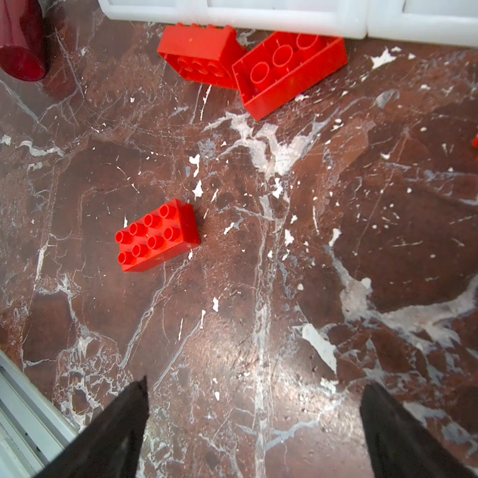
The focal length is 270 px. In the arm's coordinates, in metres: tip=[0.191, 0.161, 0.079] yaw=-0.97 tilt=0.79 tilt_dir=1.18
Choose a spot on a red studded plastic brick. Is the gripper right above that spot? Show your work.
Red studded plastic brick: pixel (203, 52)
Where the gripper would land: (306, 352)
Gap right in the image ~ -0.052 m
Gap up in the image ~ 0.180 m
Image right, in the arm's axes = (cos(yaw), sin(yaw)) = (cos(-0.97), sin(-0.97)) = (0.565, -0.825)
Image up, in the arm's axes = (-sin(yaw), cos(yaw)) = (0.825, 0.565)
Move = gap right * image right + gap up * image up = -0.052 * (0.565, -0.825) + 0.180 * (0.825, 0.565) = (0.119, 0.145) m
New position = tip + move = (0.191, 0.161) + (0.119, 0.145) = (0.310, 0.306) m
Length of the move = sqrt(0.119**2 + 0.145**2) = 0.188 m
Lined up (within 0.02 m)? 0.188 >= 0.02, so no
